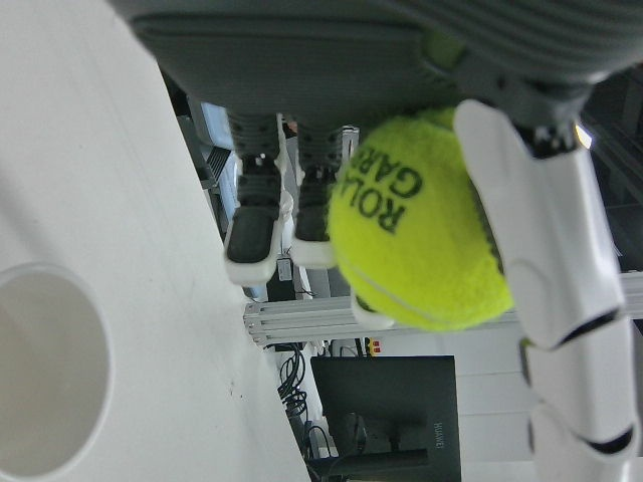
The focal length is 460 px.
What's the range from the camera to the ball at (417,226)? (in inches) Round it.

4 inches

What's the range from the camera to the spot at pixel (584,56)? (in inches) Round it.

2 inches

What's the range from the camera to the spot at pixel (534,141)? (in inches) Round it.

3 inches

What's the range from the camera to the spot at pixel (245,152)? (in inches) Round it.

7 inches

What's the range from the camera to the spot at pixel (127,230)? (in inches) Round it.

16 inches

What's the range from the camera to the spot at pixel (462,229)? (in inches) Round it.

4 inches

